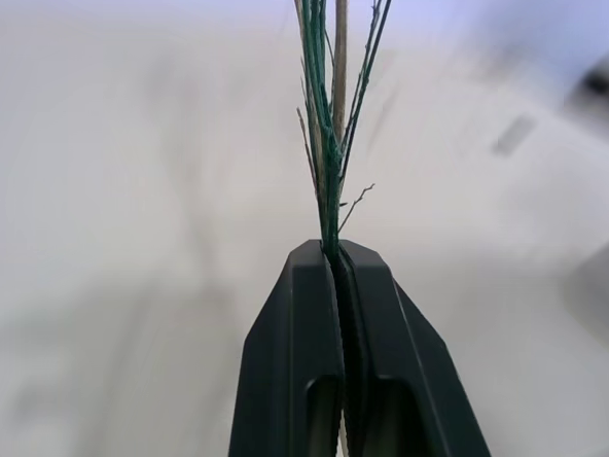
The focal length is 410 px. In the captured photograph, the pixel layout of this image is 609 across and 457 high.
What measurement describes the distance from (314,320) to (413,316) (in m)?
0.018

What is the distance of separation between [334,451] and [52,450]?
0.150 m

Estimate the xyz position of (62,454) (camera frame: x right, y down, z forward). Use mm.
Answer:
(-96, 90, 158)

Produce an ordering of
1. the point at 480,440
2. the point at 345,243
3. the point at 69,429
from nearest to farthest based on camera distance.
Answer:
the point at 480,440 → the point at 345,243 → the point at 69,429

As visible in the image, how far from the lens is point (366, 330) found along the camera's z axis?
65mm

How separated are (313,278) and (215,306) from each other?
0.168m

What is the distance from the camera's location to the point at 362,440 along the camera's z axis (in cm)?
6.6

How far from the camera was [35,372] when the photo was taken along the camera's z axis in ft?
0.581

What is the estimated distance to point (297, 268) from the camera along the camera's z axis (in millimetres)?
76

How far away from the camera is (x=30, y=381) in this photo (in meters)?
0.174

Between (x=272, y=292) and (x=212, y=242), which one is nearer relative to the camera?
(x=272, y=292)

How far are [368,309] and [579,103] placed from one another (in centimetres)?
98.8

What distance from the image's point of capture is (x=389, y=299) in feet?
0.233

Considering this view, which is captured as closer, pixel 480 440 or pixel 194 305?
pixel 480 440

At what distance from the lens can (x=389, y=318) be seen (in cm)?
6.7

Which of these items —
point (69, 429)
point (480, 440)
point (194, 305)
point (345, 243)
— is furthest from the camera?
point (194, 305)

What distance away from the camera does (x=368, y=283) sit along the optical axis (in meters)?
0.074

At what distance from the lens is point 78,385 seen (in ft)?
0.583

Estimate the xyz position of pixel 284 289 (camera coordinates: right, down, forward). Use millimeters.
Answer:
(-4, 11, 72)

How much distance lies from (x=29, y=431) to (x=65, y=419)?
0.013m

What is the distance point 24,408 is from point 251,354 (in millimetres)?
160

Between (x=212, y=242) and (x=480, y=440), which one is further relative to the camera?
(x=212, y=242)

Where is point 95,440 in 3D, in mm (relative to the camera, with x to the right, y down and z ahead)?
(-87, 88, 165)
